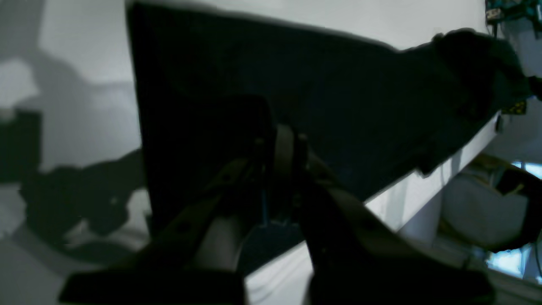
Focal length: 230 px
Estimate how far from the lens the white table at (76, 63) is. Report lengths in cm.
Roughly 14.0 cm.
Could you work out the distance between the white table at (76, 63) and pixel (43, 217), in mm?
Roughly 99 mm.
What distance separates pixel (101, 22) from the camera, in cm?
Roughly 14.4 cm.
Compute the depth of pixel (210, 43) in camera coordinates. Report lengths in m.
Roughly 0.169 m.
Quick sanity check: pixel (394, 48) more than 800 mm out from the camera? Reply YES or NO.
NO.
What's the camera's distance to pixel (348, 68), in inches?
Roughly 10.9 in.
